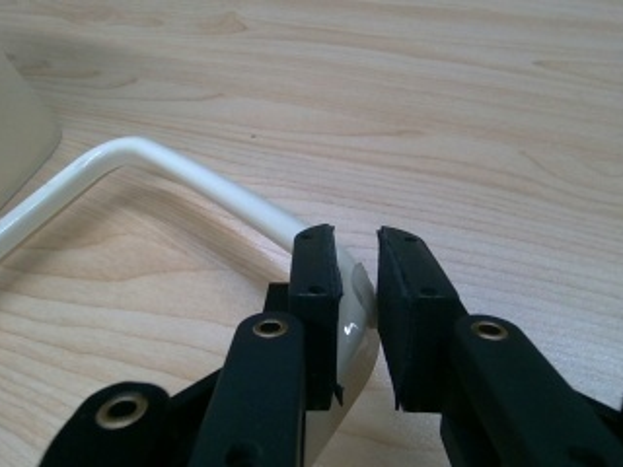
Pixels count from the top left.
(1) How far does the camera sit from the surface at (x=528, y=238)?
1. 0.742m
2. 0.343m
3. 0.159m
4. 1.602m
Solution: 3. 0.159m
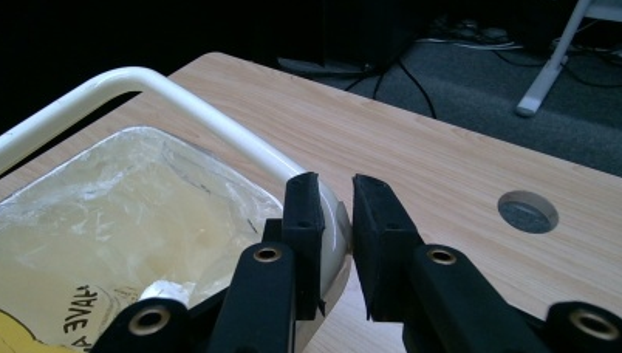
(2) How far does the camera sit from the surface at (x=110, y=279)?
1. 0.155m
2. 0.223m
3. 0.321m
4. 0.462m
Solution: 2. 0.223m
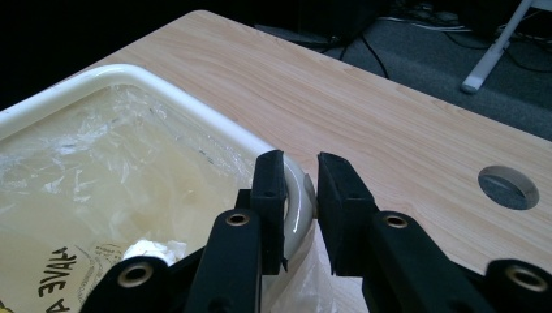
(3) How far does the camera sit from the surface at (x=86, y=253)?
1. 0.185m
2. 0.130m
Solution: 1. 0.185m
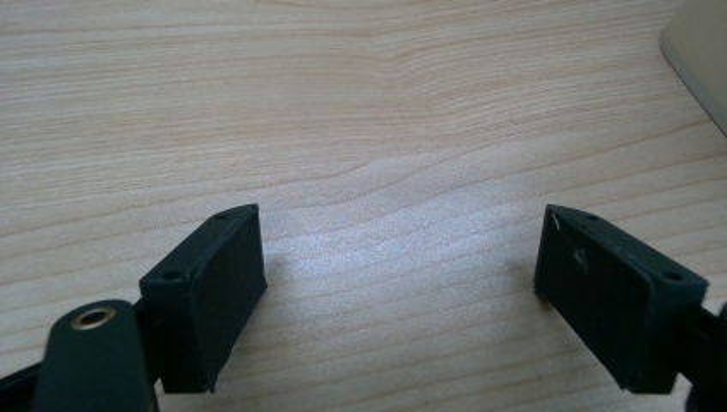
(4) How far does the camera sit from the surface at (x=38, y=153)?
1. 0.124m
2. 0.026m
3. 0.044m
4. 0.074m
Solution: 1. 0.124m
